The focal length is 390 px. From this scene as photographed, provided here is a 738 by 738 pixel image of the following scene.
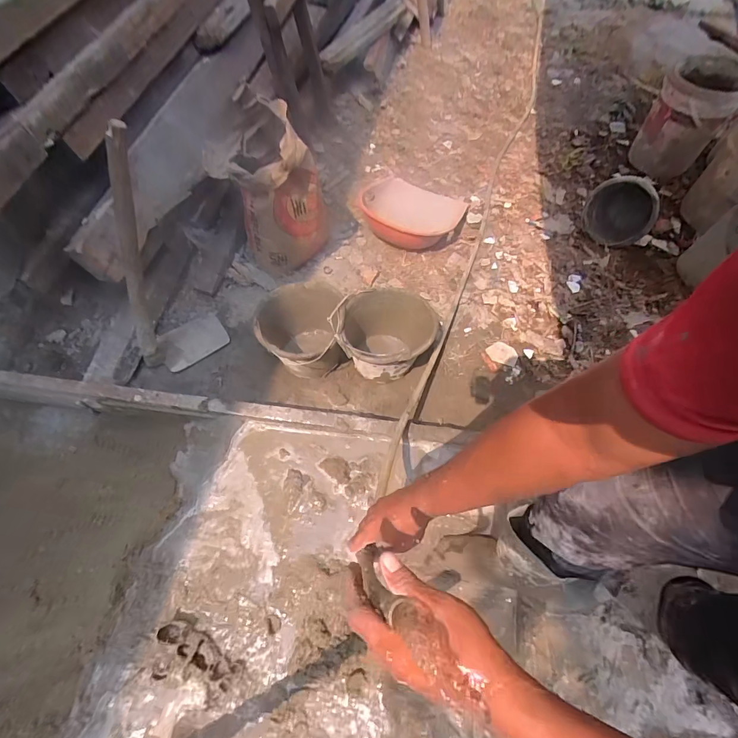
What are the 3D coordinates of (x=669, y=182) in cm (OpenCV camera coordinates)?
(144.2, -89.3, 186.8)

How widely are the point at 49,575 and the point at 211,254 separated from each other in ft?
3.640

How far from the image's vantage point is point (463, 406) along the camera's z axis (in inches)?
50.41

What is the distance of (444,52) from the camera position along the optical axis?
225.1cm

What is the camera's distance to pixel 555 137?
6.567 ft

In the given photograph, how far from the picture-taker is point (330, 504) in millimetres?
1014

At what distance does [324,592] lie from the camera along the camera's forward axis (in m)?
0.916

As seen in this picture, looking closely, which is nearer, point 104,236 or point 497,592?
point 497,592

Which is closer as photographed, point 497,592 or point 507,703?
point 507,703

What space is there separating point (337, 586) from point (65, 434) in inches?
39.13

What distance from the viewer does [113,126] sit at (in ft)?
2.731

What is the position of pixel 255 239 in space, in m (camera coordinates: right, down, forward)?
(-0.400, -0.454, 1.369)

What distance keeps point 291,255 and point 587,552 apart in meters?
1.267

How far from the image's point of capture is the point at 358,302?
1.196m

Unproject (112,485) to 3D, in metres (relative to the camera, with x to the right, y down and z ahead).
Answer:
(-0.726, 0.329, 1.104)

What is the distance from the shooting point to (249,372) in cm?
133.0

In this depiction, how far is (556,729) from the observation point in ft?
0.841

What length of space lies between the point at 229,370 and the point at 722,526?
1255 mm

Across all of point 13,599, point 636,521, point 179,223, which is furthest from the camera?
point 179,223

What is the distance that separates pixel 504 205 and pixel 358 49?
108.2cm

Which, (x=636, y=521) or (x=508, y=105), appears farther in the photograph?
(x=508, y=105)

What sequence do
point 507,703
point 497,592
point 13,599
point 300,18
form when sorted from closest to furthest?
point 507,703 < point 497,592 < point 13,599 < point 300,18

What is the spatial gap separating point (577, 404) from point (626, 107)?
8.743 feet
